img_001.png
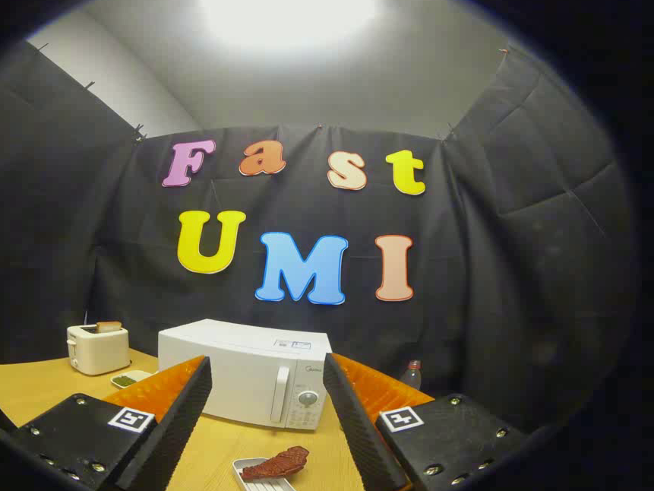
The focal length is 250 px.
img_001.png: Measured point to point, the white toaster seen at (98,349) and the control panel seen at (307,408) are 62.8 centimetres apart.
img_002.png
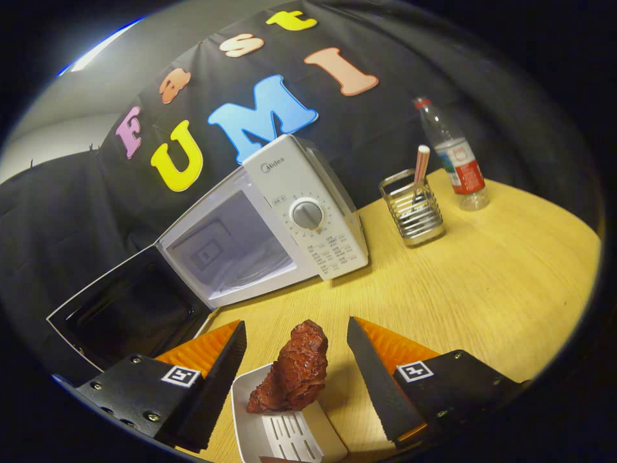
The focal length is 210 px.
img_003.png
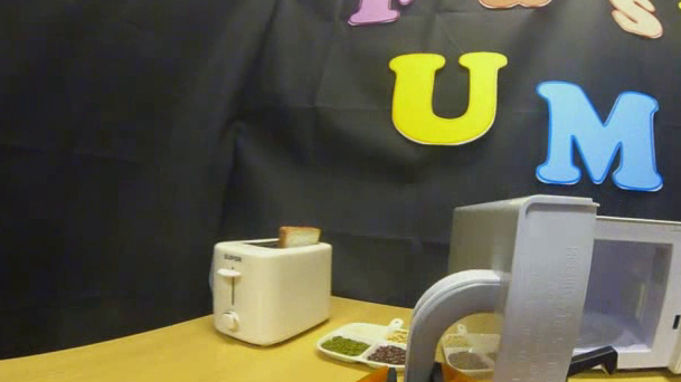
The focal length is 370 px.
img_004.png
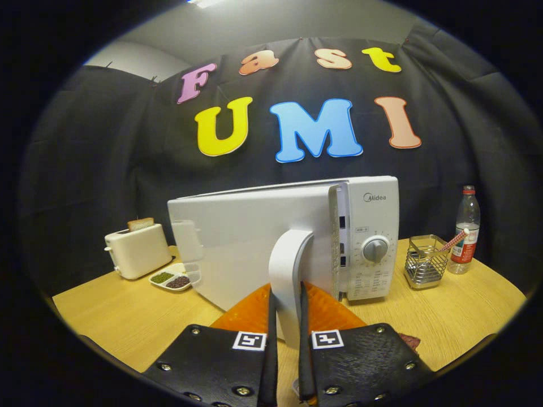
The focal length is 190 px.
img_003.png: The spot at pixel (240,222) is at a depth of 103.3 centimetres.
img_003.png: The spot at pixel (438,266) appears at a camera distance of 83.4 centimetres.
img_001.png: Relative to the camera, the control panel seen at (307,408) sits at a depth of 42.5 centimetres.
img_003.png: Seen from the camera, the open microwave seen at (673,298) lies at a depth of 29.7 centimetres.
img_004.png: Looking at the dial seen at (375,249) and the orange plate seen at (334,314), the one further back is the dial.
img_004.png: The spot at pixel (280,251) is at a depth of 12.1 centimetres.
